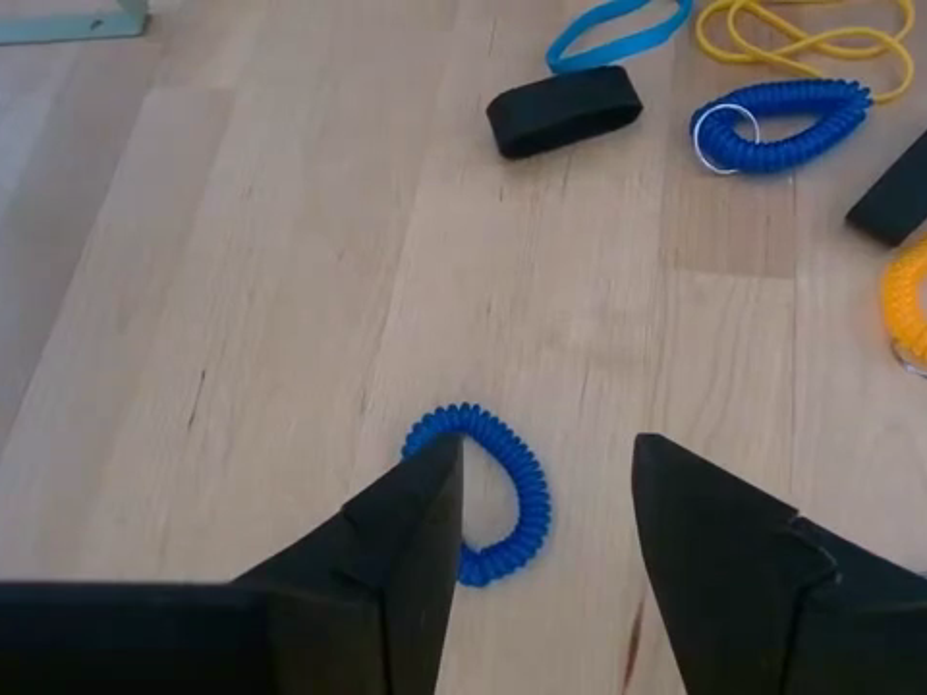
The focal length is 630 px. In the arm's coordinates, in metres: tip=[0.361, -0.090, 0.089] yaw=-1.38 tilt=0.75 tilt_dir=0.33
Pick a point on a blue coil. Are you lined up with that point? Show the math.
Blue coil: at (489, 562)
Going straight down, the gripper lands at: (560, 528)
Gap right in the image: about -0.022 m
Gap up in the image: about -0.011 m
Image right, in the arm's axes = (cos(yaw), sin(yaw)) = (cos(-1.38), sin(-1.38)) = (0.190, -0.982)
Image up, in the arm's axes = (-sin(yaw), cos(yaw)) = (0.982, 0.190)
Move = gap right * image right + gap up * image up = -0.022 * (0.190, -0.982) + (-0.011) * (0.982, 0.190) = (-0.015, 0.020) m
Goal = tip + move = (0.361, -0.090) + (-0.015, 0.020) = (0.346, -0.070) m
Distance to move = sqrt((-0.015)^2 + 0.020^2) = 0.025 m
Lined up (within 0.02 m)? 0.025 >= 0.02, so no
